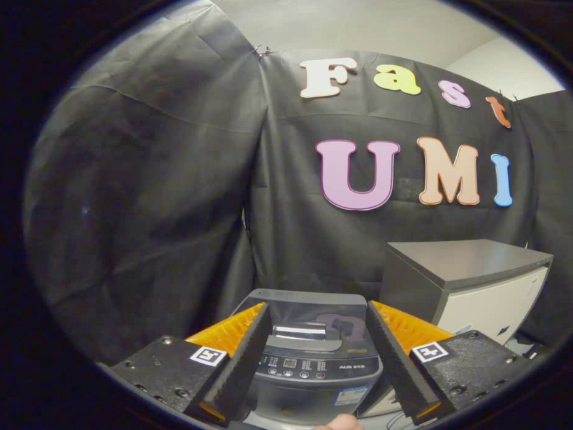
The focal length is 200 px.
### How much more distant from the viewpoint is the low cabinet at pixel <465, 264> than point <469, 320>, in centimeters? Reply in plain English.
That's about 5.7cm.

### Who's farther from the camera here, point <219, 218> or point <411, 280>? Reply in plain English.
Point <219, 218> is the farther one.

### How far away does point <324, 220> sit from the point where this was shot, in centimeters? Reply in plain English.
About 73.0cm.

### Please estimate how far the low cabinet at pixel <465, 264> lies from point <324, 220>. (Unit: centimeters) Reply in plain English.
Looks like 53.1cm.

